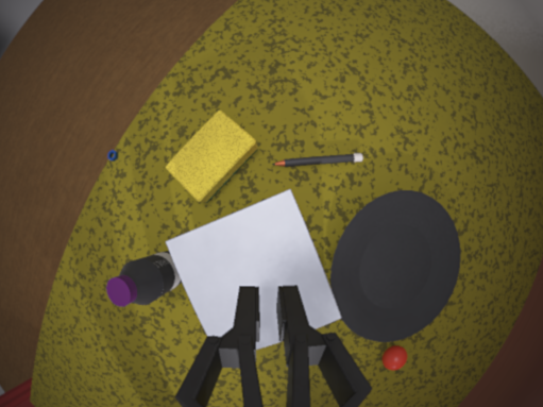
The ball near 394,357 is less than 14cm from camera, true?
No.

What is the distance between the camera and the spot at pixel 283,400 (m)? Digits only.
0.301

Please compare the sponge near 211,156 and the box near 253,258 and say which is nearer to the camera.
box

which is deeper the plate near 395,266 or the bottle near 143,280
plate

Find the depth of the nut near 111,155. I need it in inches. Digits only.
12.7

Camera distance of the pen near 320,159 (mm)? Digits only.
310

